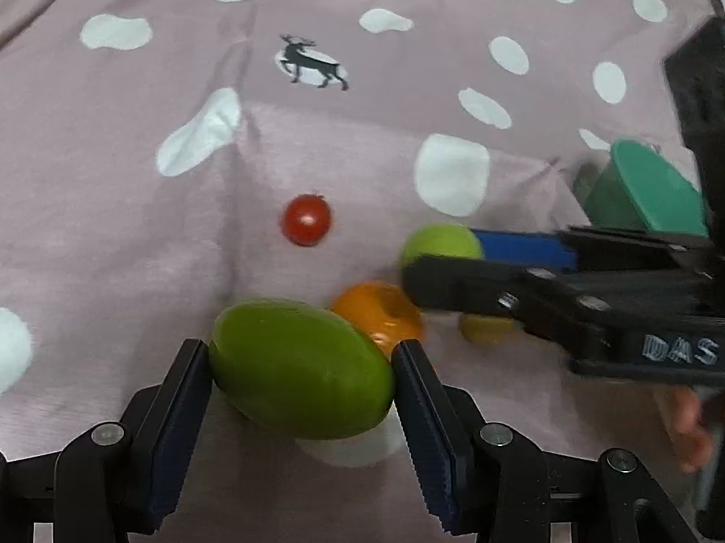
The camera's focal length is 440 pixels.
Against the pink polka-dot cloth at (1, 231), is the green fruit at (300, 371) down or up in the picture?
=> Down.
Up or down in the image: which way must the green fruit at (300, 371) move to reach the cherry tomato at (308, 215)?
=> Up.
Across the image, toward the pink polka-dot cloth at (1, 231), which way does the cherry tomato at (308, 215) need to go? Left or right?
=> Left.
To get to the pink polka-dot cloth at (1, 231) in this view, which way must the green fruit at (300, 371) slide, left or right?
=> Left.
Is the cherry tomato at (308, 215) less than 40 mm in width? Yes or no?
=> Yes.
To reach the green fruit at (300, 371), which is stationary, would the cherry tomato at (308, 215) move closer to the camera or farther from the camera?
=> Closer.
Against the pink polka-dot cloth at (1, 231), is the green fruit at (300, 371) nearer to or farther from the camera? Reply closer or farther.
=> Closer.
